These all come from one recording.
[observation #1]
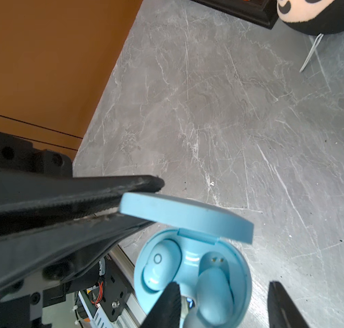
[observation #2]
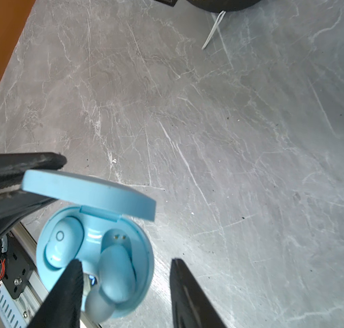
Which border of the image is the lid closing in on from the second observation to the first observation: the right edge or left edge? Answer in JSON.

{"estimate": "right edge"}

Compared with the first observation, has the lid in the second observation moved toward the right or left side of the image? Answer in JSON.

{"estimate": "left"}

